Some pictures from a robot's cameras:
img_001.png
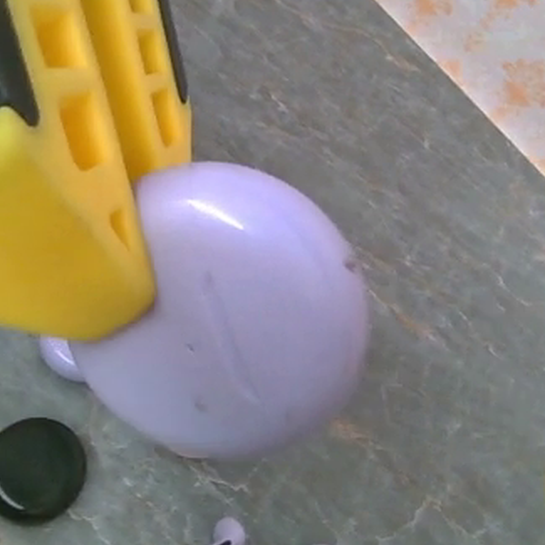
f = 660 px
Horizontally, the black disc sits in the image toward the left.
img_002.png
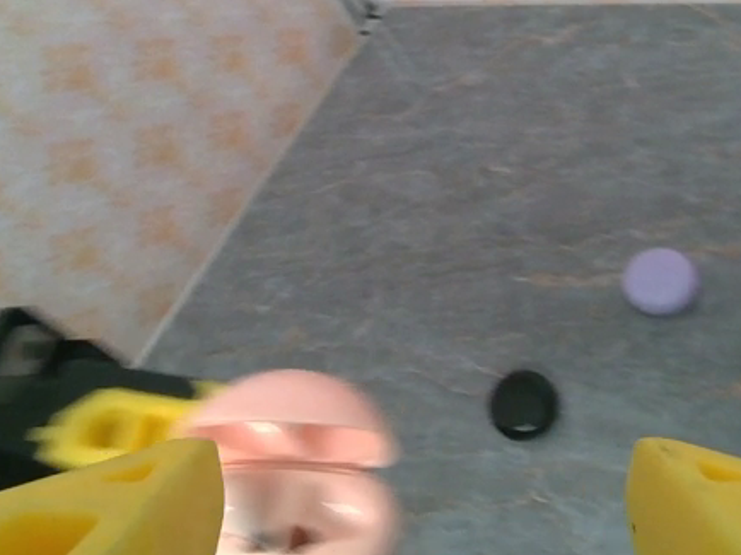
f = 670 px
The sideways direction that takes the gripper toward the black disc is right.
